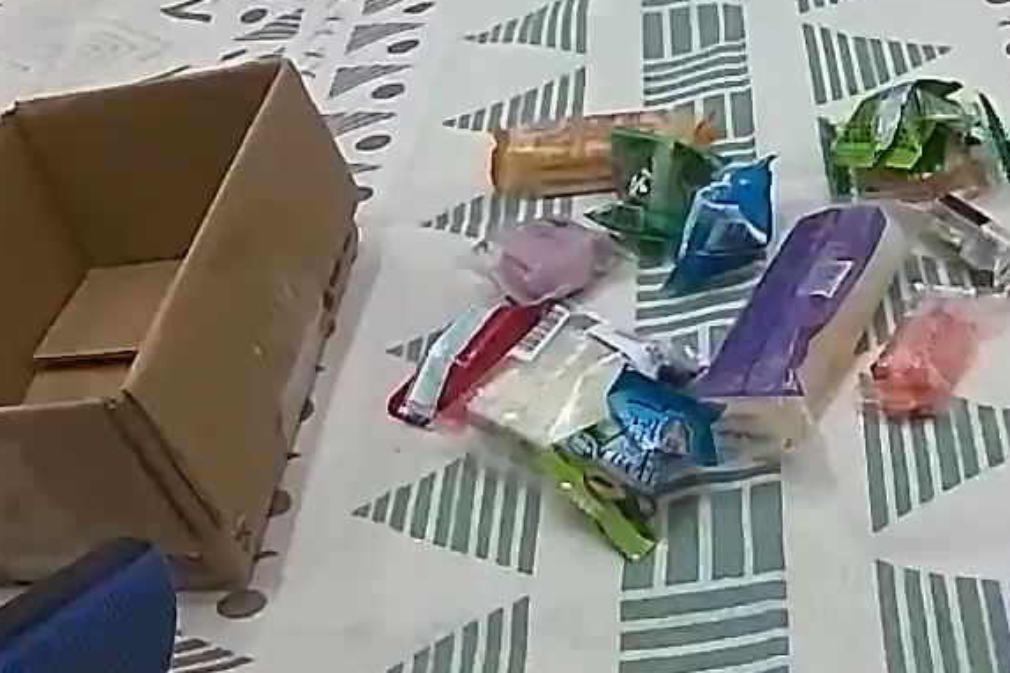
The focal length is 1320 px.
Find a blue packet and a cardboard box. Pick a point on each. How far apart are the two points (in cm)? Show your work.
Blue packet: pixel (727, 228), depth ~ 50.5 cm
Cardboard box: pixel (90, 354), depth ~ 54.2 cm
Offset across the image ~ 27.5 cm
Depth offset = 54.2 - 50.5 = 3.7 cm
Distance = sqrt(offset across the image**2 + depth offset**2) = sqrt(27.5**2 + 3.7**2) = 27.7 cm
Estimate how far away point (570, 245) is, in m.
0.525
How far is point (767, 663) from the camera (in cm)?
38.0
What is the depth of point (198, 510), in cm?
40.5
